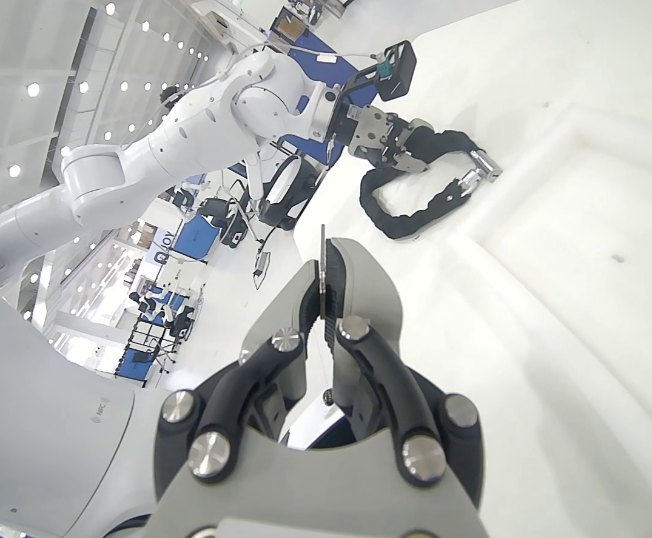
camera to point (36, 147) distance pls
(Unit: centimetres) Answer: Maybe 391.1 cm.
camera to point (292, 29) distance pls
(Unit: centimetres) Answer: Maybe 476.4 cm.
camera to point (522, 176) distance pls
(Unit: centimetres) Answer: Maybe 30.0 cm.
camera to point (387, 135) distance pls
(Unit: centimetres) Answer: Maybe 41.0 cm.
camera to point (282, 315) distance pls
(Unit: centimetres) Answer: Maybe 9.6 cm.
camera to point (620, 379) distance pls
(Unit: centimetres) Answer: Maybe 18.8 cm.
